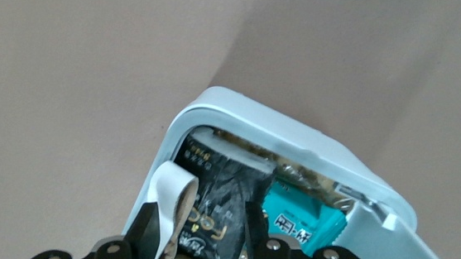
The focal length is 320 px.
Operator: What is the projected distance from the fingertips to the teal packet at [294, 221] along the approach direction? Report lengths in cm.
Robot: Approximately 0.9 cm
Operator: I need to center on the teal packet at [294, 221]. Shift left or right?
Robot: Right
